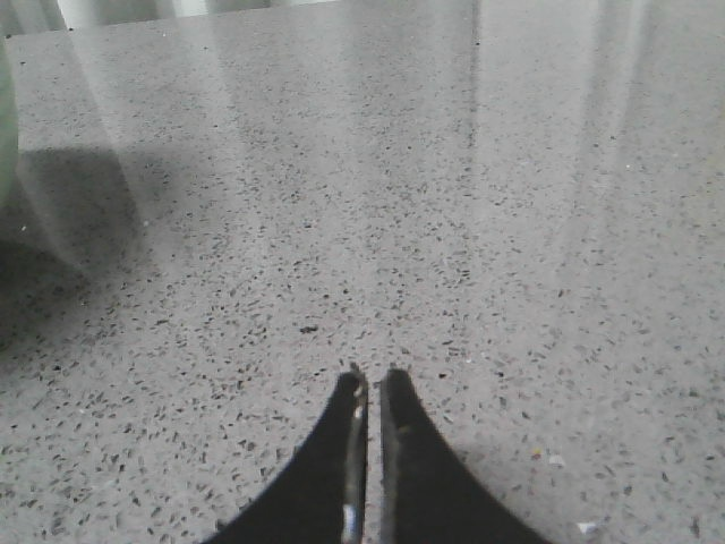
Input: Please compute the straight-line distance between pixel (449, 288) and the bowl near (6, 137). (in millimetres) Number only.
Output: 178
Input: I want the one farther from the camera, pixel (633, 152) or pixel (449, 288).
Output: pixel (633, 152)
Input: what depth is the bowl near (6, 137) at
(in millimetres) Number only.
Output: 214
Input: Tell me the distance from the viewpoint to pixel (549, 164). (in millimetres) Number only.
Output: 271
